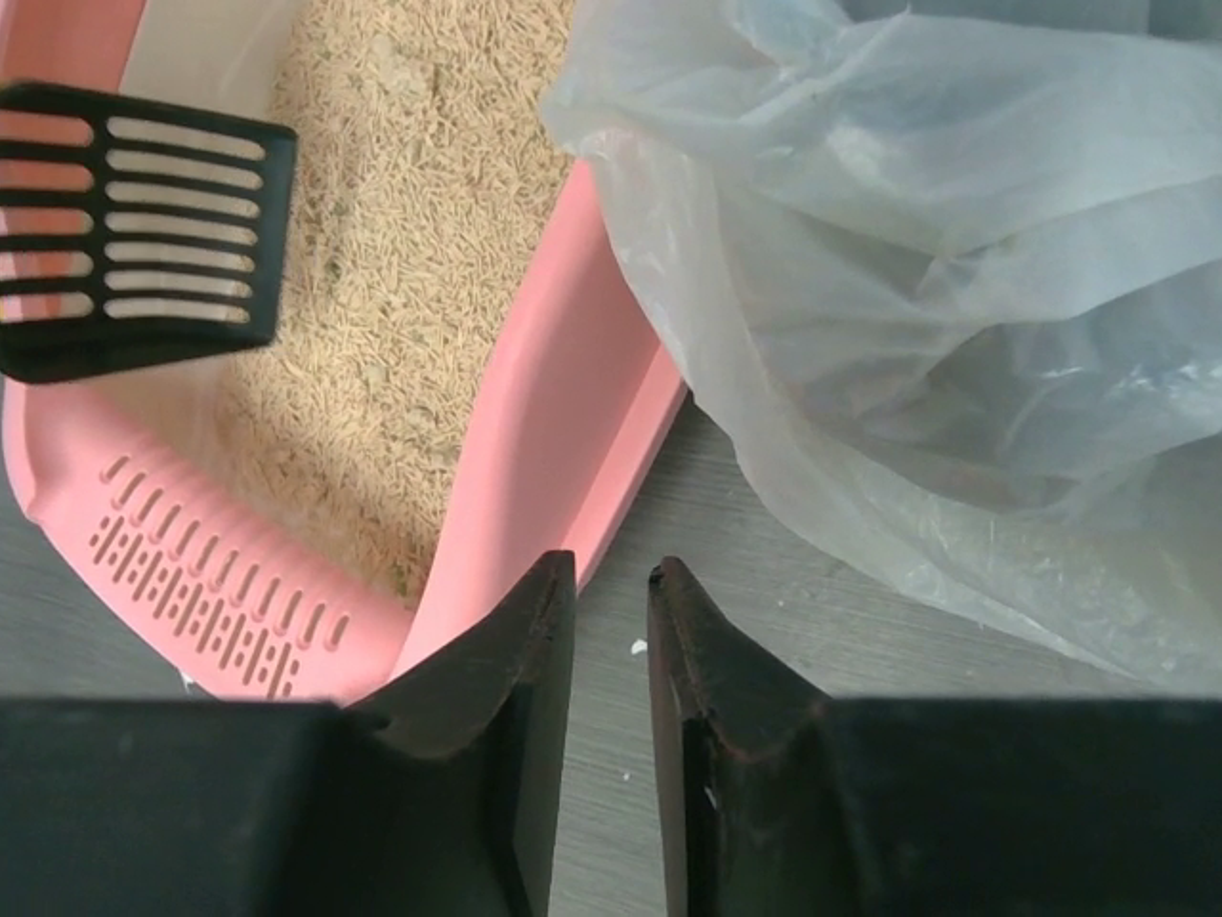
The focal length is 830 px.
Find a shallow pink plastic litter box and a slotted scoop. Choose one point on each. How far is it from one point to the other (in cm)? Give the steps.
Shallow pink plastic litter box: at (254, 616), depth ≈ 33.8 cm
Slotted scoop: at (102, 230), depth ≈ 29.1 cm
Difference across the image ≈ 14.9 cm
Depth difference = 33.8 - 29.1 = 4.7 cm
Straight-line distance = sqrt(difference across the image^2 + depth difference^2) = sqrt(14.9^2 + 4.7^2) = 15.6 cm
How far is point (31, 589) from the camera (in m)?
0.513
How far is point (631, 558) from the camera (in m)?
0.375
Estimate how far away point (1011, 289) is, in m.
0.074
